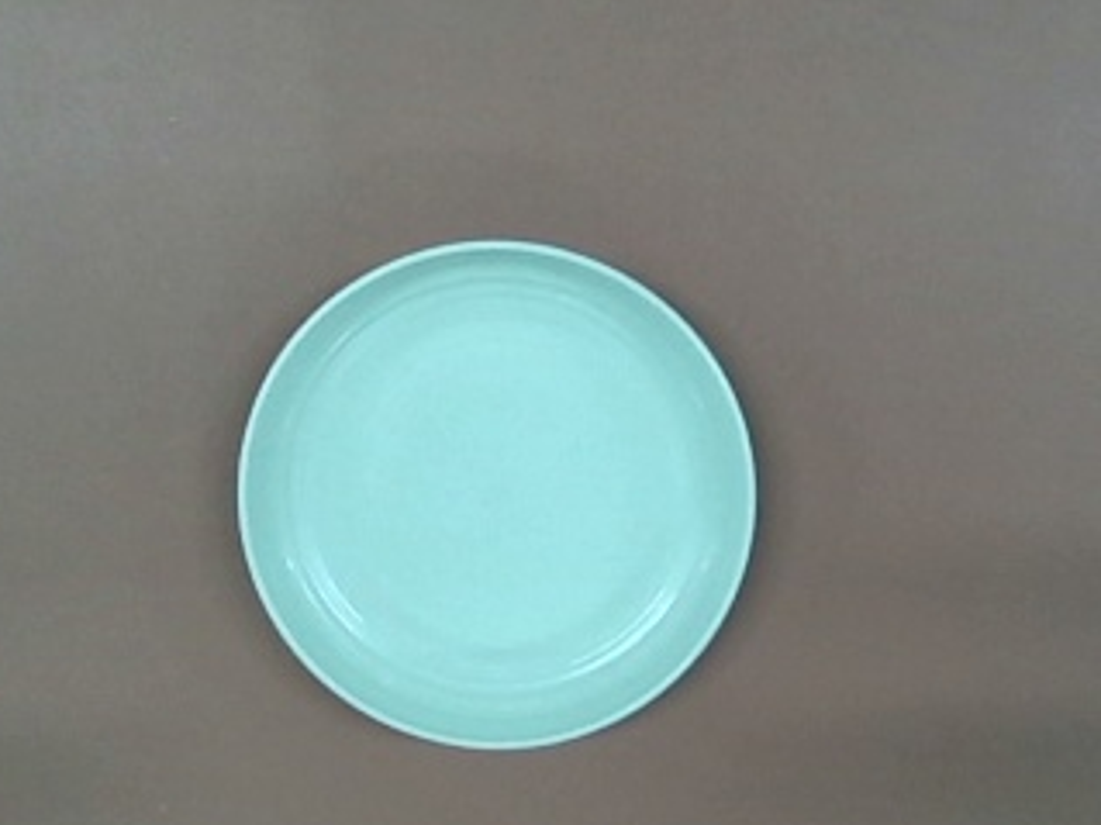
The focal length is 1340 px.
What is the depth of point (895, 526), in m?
0.537
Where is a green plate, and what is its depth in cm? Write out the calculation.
Location: (495, 498)
Opposite edges: (236, 497), (757, 497)
Span in pixels = 757 - 236 = 521 px
Real span ≈ 19.9 cm
Distance = focal length * real span / span in pixels = 1340 * 19.9 / 521 = 51.2 cm
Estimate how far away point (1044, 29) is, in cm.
50.3
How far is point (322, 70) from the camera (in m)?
0.506
